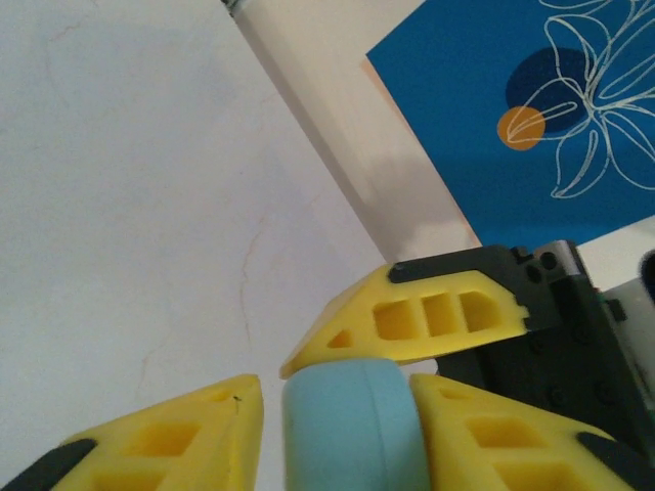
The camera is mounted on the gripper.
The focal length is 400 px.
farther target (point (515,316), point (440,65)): point (440,65)
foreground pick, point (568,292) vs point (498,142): point (568,292)
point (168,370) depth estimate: 323 mm
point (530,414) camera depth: 68 mm
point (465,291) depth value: 109 mm
